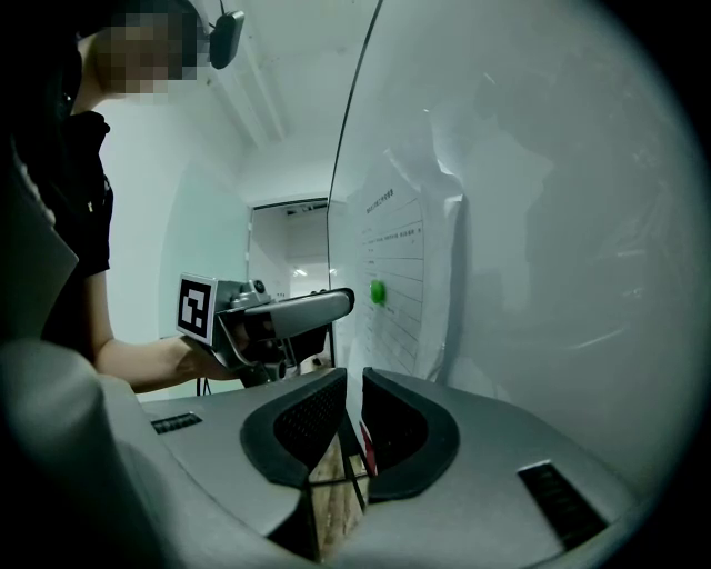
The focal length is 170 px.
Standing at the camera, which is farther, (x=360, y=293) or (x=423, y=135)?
(x=360, y=293)

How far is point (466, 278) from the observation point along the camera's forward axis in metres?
0.08

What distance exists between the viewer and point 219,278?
1236mm

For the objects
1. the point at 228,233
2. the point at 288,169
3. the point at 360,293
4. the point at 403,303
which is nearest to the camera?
the point at 403,303

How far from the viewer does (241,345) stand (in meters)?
0.14

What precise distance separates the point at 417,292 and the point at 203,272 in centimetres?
159.1

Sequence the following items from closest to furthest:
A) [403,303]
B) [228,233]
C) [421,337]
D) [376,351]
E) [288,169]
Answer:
[421,337]
[403,303]
[376,351]
[228,233]
[288,169]

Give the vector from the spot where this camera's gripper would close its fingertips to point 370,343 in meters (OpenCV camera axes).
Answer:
(0.029, 0.039, 0.132)

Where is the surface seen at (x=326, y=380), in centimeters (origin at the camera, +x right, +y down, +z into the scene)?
(-1.7, 5.7, 8.8)

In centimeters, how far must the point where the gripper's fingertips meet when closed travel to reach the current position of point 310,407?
4.2

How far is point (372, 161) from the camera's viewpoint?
0.20 meters

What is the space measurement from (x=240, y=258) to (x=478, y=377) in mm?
1914

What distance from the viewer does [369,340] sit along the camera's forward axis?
245 mm

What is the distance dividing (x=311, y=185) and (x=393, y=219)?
1938 mm

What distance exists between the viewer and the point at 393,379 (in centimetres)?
8.8

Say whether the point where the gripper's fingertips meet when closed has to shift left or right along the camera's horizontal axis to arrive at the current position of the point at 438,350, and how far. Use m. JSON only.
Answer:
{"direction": "right", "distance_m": 0.063}

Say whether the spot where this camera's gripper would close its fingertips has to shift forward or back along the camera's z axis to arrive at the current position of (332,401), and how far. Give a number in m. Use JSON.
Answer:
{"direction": "back", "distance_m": 0.021}

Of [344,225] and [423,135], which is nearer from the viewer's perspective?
[423,135]

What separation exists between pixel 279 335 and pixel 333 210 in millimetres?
595

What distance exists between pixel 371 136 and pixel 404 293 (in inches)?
8.96

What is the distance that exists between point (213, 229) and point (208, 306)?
1597 millimetres

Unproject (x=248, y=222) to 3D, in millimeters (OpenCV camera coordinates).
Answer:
(-1190, -660, 1622)

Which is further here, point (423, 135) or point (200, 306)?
point (200, 306)

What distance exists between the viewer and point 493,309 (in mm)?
64

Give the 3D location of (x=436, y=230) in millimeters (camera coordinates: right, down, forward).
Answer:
(53, -34, 101)

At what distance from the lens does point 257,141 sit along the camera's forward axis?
1.69 metres

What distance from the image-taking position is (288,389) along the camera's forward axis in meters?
0.07
